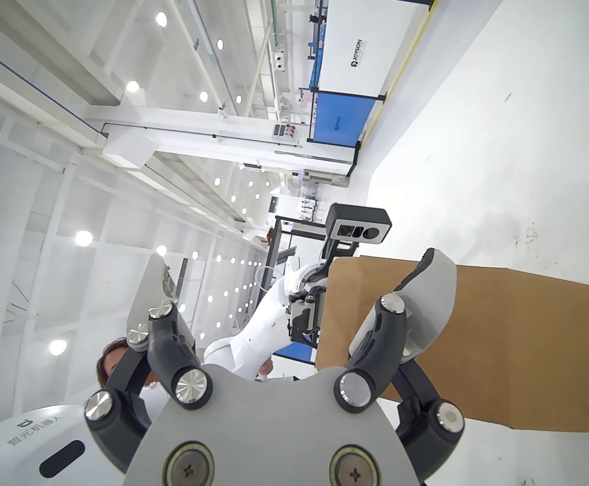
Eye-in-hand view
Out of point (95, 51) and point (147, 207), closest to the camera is point (95, 51).
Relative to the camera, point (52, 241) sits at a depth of 3.04 m.
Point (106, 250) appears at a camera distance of 3.73 m.
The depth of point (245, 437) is 0.05 m.
